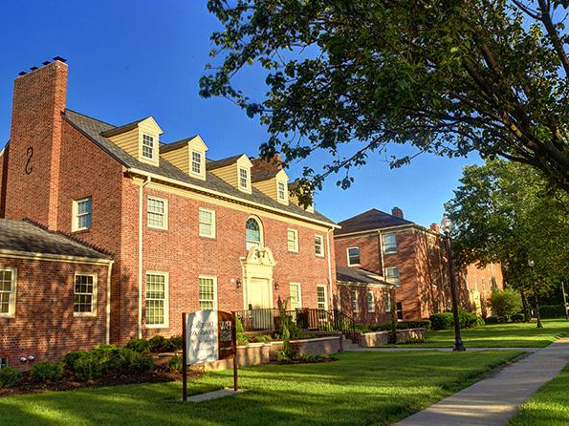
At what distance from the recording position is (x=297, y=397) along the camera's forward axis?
9.65 metres

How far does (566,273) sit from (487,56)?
91.1ft

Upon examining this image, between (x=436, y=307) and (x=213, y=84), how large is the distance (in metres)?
39.8

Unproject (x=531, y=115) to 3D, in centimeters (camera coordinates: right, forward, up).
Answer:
(386, 812, 153)

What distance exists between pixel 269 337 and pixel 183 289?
12.3 ft

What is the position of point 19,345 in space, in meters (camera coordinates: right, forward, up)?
(-7.60, 14.65, -3.80)

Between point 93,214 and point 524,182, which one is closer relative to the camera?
point 93,214

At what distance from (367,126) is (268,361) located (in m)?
11.0

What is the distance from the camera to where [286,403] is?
9.09 meters

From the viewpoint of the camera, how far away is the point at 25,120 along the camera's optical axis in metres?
21.2

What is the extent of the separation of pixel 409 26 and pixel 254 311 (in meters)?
17.2

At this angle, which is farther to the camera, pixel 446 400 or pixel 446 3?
pixel 446 400

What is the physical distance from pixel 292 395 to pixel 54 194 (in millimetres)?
14028

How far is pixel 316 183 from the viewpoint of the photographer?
8.58 m

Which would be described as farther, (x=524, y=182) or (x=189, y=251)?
(x=524, y=182)

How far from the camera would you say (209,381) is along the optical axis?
40.9ft

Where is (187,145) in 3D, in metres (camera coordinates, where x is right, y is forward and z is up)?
(-4.11, 21.84, 2.87)

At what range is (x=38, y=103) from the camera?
2083cm

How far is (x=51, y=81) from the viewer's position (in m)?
20.6

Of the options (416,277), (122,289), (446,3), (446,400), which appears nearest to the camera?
(446,3)

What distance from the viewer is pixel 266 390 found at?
35.1 ft

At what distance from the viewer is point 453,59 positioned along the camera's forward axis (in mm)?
6193

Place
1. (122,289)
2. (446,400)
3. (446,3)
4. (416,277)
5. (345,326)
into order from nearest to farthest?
(446,3) → (446,400) → (122,289) → (345,326) → (416,277)
